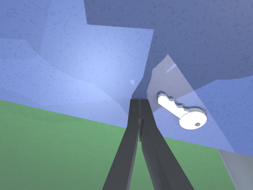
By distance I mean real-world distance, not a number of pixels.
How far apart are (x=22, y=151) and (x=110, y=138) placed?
1.250 m

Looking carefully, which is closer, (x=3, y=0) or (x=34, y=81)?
(x=3, y=0)

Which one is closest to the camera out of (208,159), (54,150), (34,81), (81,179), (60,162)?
(34,81)

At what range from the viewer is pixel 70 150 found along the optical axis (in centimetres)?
181.4

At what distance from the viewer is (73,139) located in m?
1.666

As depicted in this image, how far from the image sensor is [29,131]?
1627mm

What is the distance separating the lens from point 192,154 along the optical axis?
5.551ft

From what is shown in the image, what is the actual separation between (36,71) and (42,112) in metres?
1.545

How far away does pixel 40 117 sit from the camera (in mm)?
1475

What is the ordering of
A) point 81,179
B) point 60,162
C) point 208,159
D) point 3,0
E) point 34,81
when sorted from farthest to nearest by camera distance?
point 81,179 > point 60,162 > point 208,159 > point 34,81 > point 3,0

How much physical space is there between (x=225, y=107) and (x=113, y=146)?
67.64 inches

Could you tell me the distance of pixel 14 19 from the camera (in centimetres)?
7.4

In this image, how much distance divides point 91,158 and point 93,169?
323mm

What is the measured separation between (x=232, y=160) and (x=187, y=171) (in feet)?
5.803

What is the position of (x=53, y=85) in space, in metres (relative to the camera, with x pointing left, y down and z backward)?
(0.048, -0.006, -0.098)

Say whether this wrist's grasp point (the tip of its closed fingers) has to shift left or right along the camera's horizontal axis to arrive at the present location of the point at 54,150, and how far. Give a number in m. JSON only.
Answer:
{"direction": "left", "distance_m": 0.909}

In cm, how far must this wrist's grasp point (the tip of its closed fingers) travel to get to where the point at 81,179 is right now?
266.2

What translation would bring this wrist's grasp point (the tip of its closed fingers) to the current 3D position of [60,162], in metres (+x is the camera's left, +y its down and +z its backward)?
(0.926, 0.917, -1.918)

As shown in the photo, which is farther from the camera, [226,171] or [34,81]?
[226,171]

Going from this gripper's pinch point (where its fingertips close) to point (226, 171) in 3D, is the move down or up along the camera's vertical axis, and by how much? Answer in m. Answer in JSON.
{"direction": "down", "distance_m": 0.962}

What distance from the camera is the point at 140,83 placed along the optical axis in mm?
92

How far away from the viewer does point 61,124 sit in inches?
59.72

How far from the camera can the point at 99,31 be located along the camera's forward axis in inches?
2.94

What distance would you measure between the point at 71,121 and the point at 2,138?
99.9cm

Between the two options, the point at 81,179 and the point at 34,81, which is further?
the point at 81,179

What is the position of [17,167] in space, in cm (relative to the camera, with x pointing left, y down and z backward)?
(164.1, 110.3, -221.8)

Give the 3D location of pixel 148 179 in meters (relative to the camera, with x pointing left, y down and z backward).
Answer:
(-0.317, 1.240, -2.154)
